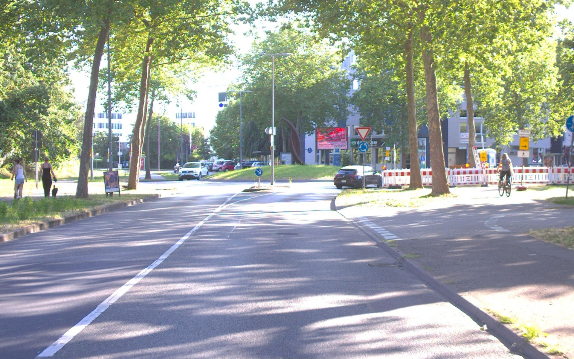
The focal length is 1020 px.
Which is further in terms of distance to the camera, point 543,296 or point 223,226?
point 223,226

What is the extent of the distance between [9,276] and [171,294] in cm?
306

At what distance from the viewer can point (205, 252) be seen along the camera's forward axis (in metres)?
17.1

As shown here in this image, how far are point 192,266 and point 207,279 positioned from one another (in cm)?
168

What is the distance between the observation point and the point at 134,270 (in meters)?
14.2

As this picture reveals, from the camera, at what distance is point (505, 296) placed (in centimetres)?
1146

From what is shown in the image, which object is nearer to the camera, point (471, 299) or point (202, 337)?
point (202, 337)

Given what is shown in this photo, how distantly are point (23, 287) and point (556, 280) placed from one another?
6.57 meters

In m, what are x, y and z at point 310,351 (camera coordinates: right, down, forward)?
(0.21, 1.40, 8.23)

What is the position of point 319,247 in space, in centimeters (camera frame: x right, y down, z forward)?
(62, 129, 1858)

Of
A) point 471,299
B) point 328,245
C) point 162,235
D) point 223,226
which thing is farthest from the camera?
point 223,226

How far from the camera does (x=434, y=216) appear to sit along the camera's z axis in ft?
90.4

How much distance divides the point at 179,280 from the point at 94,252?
452cm

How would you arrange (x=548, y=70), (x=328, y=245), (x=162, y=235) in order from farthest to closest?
1. (x=548, y=70)
2. (x=162, y=235)
3. (x=328, y=245)

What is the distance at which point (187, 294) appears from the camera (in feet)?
37.8

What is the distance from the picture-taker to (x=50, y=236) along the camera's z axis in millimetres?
20799

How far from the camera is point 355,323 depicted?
9559 millimetres

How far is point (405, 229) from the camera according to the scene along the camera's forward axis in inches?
918

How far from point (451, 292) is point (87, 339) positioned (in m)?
5.41

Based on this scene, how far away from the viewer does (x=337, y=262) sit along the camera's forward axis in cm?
1606

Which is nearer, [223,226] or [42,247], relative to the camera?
[42,247]

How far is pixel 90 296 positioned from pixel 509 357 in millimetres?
5018

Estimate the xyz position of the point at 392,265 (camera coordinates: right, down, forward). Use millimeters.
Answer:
(1684, 1392, 15987)
